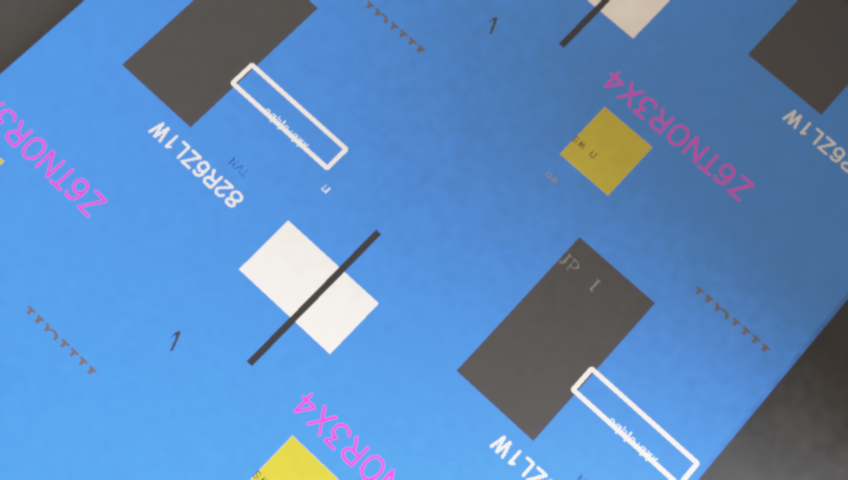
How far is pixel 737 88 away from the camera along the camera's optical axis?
247 millimetres

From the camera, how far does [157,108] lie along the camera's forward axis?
0.24m

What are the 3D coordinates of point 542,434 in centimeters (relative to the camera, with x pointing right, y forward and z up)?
(2.3, 22.5, -3.7)

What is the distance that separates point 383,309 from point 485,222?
1.06 inches

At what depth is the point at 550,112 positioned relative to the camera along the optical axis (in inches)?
9.57

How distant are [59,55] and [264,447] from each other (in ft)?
0.30

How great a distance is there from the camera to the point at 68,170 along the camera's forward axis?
0.767ft

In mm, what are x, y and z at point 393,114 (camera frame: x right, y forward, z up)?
(-6, 241, 26)

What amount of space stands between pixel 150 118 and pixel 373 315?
0.06 metres

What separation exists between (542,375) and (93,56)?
0.11 m

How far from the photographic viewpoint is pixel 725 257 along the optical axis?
0.24 metres

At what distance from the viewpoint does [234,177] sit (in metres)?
0.23

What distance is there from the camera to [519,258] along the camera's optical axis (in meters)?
0.23

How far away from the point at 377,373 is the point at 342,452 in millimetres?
16

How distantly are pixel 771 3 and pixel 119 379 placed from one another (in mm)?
155

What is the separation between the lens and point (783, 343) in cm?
23.2

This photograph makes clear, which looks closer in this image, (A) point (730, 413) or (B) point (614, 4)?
(A) point (730, 413)

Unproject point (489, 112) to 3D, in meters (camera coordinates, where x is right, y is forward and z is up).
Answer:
(0.013, 0.242, 0.026)

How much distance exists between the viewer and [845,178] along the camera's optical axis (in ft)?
0.80
